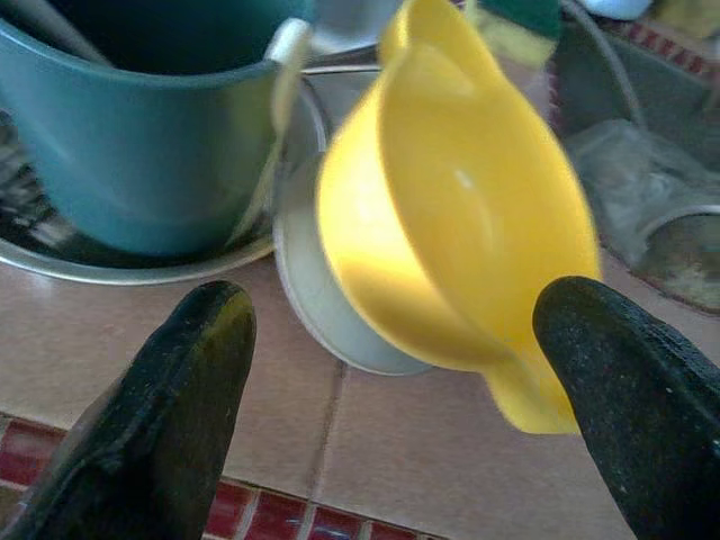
pixel x=388, y=322 camera range: 12 cm
pixel x=591, y=419 camera range: 8 cm
the teal mug located at x=134, y=145 camera range: 11 cm
pixel x=374, y=360 camera range: 18 cm
pixel x=141, y=185 camera range: 13 cm
pixel x=135, y=190 camera range: 13 cm
pixel x=107, y=75 depth (from camera): 9 cm
pixel x=680, y=366 distance from viewpoint: 7 cm
